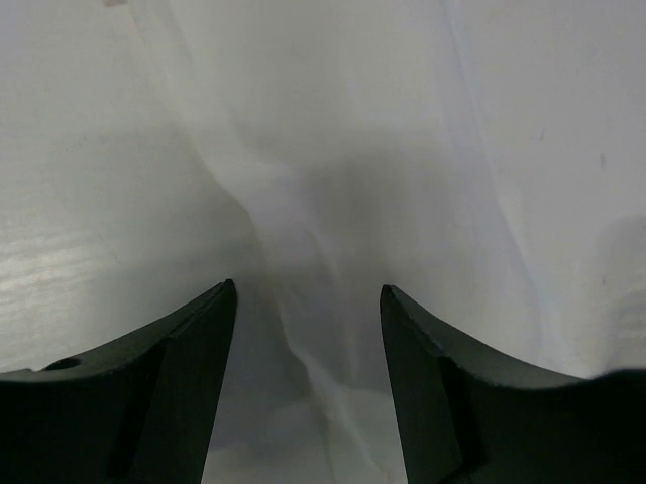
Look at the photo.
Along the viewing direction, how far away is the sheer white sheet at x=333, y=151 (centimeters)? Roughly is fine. 17 centimeters
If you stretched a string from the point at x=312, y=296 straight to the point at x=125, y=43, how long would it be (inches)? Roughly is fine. 5 inches
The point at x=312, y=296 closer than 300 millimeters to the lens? yes
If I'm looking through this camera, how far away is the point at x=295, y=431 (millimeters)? 162 millimeters
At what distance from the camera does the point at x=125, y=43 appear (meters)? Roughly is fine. 0.14 meters
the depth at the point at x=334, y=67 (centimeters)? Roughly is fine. 17 centimeters
